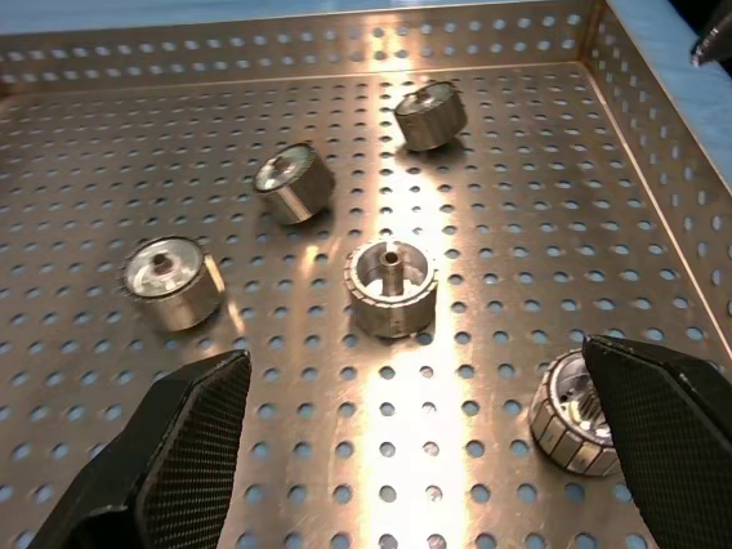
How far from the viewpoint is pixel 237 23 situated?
0.312m

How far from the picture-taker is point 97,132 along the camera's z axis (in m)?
0.317

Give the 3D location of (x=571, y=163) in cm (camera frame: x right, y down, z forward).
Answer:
(10.7, -5.8, 26.3)

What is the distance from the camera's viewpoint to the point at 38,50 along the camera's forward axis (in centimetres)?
33.3

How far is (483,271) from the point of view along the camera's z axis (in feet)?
0.733

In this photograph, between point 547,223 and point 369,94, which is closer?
point 547,223

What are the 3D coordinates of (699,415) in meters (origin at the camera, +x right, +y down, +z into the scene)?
(0.046, 0.019, 0.068)

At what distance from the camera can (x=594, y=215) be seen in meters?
0.239

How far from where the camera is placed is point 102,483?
0.061m

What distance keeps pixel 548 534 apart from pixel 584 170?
0.585 ft

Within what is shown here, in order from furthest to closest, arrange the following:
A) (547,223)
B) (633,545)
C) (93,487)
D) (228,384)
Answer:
(547,223), (633,545), (228,384), (93,487)

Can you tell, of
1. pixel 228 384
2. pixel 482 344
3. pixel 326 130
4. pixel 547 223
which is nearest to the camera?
pixel 228 384

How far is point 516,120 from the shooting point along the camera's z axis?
29.1cm

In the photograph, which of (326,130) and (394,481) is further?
(326,130)

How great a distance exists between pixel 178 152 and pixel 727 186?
0.887 feet

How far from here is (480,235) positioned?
0.237 meters

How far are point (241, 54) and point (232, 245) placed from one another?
151mm

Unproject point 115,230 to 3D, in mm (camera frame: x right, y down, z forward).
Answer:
(-127, -23, 258)

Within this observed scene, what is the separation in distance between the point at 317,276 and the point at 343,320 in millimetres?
27

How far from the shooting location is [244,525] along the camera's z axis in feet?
0.540

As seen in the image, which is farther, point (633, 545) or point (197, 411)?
point (633, 545)

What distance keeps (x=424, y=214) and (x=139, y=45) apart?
223 millimetres

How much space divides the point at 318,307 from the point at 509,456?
97 millimetres
